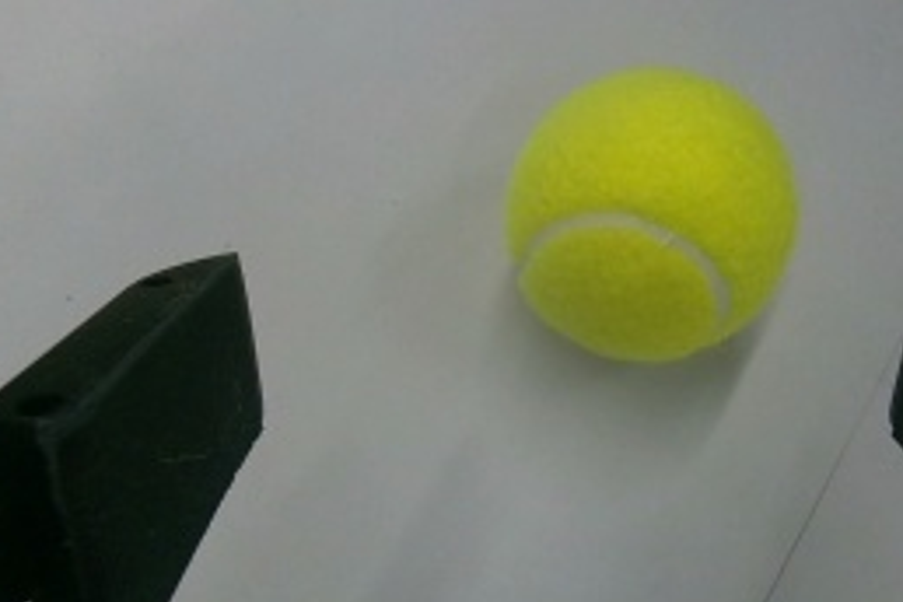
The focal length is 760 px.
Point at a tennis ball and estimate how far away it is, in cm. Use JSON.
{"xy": [649, 190], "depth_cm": 14.7}
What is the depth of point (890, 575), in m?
0.190
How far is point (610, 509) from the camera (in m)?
0.189
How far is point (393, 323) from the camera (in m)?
0.199
